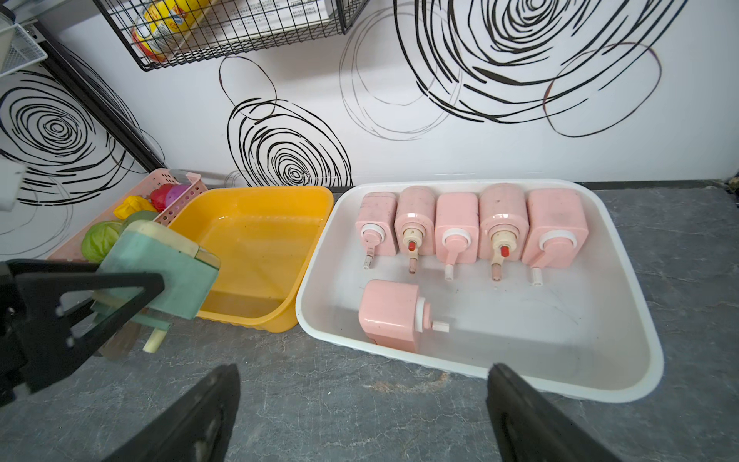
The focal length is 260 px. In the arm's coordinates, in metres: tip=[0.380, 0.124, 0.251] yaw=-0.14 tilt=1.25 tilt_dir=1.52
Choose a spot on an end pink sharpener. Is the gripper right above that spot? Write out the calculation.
End pink sharpener: pixel (393, 312)
Where the gripper would land: (427, 456)
Error right in the image ≈ -0.010 m
Error up in the image ≈ 0.107 m
Image right, in the arm's axes = (cos(yaw), sin(yaw)) = (cos(-0.14), sin(-0.14)) = (0.990, -0.140)
Image up, in the arm's axes = (-sin(yaw), cos(yaw)) = (0.140, 0.990)
Move = error right × image right + error up × image up = -0.010 × (0.990, -0.140) + 0.107 × (0.140, 0.990) = (0.005, 0.107) m
Target = tip + move = (0.380, 0.124) + (0.005, 0.107) = (0.385, 0.231) m
Length of the move = √(0.005² + 0.107²) = 0.107 m
Lined up (within 0.02 m)? 0.107 ≥ 0.02, so no
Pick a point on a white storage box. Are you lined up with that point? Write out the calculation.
White storage box: pixel (570, 331)
Where the gripper would land: (427, 456)
Error right in the image ≈ 0.178 m
Error up in the image ≈ 0.100 m
Image right, in the arm's axes = (cos(yaw), sin(yaw)) = (cos(-0.14), sin(-0.14)) = (0.990, -0.140)
Image up, in the arm's axes = (-sin(yaw), cos(yaw)) = (0.140, 0.990)
Move = error right × image right + error up × image up = 0.178 × (0.990, -0.140) + 0.100 × (0.140, 0.990) = (0.190, 0.074) m
Target = tip + move = (0.380, 0.124) + (0.190, 0.074) = (0.570, 0.198) m
Length of the move = √(0.190² + 0.074²) = 0.204 m
Lined up (within 0.02 m)? 0.204 ≥ 0.02, so no
